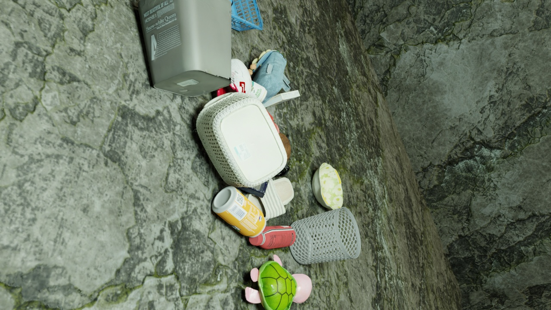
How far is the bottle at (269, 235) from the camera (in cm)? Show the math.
Endpoints: (248, 238), (295, 235)
Physical span: about 13.4 cm
Apparent span = sqrt((295 - 248)^2 + (238 - 235)^2) = 47 px
Focal length: about 390 px
Distance = focal length * physical span / apparent span = 390 * 13.4 / 47 = 111.2 cm
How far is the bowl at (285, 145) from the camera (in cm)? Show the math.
Endpoints: (280, 132), (288, 160)
Physical span: about 9.7 cm
Apparent span = sqrt((288 - 280)^2 + (160 - 132)^2) = 29 px
Distance = focal length * physical span / apparent span = 390 * 9.7 / 29 = 130.4 cm
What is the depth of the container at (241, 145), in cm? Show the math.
Endpoints: (218, 96), (262, 184)
Physical span: about 25.0 cm
Apparent span = sqrt((262 - 218)^2 + (184 - 96)^2) = 98 px
Distance = focal length * physical span / apparent span = 390 * 25.0 / 98 = 99.5 cm
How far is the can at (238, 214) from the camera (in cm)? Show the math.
Endpoints: (216, 194), (262, 231)
Physical span: about 15.2 cm
Apparent span = sqrt((262 - 216)^2 + (231 - 194)^2) = 59 px
Distance = focal length * physical span / apparent span = 390 * 15.2 / 59 = 100.5 cm
